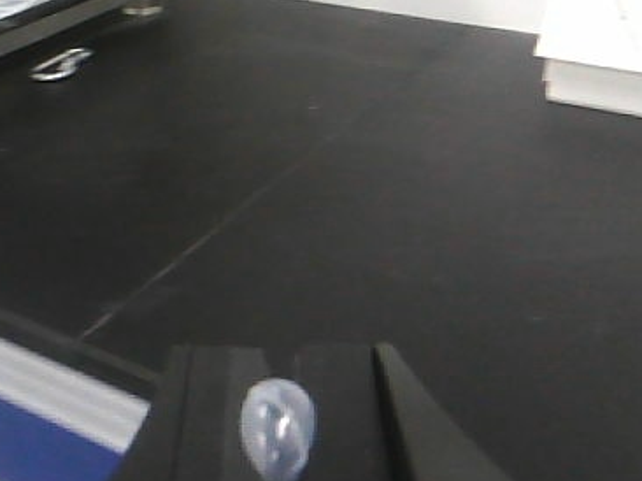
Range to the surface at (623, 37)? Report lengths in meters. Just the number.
0.896

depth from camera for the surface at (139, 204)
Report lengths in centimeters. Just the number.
69.7

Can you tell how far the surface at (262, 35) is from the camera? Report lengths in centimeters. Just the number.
106.1

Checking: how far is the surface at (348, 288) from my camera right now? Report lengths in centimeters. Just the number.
60.2

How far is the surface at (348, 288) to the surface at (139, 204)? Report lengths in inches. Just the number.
7.9

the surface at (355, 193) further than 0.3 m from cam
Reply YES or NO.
YES.

